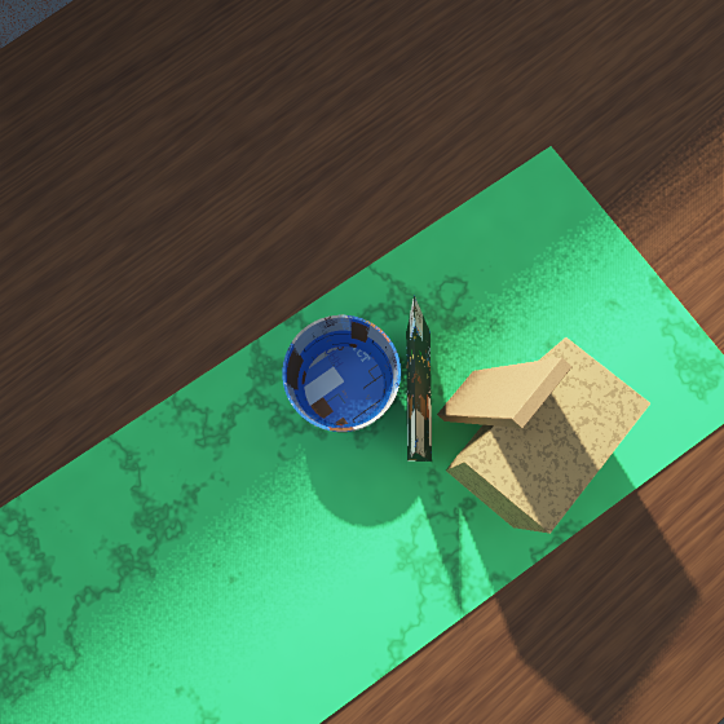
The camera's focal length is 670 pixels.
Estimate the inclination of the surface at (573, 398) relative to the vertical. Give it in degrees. 90
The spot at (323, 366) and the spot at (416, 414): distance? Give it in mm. 124
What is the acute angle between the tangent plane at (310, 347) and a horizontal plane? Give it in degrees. 78
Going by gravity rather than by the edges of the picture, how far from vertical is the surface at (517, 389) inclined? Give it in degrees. 13
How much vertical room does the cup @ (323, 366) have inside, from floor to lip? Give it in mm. 56
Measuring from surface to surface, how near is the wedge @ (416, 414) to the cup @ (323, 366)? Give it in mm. 8
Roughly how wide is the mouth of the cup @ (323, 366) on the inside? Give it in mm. 85
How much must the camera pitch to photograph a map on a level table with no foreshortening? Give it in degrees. 12
